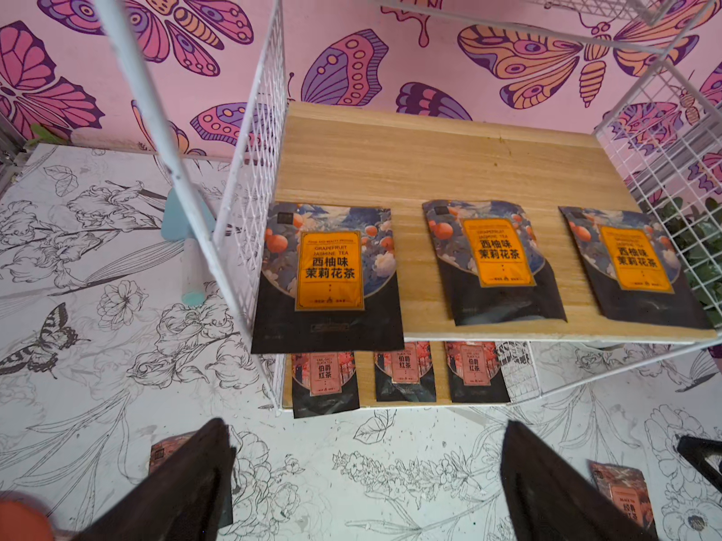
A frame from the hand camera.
<question>Which of these is closer to the viewer: pixel (188, 518) or pixel (582, 418)?</question>
<answer>Pixel (188, 518)</answer>
<question>how far away is pixel (396, 395) from the camera in this shot
Measure in m.</question>
<answer>0.373 m</answer>
<question>Let me know the depth of pixel (222, 497). Measure in m.</question>
<answer>0.093 m</answer>
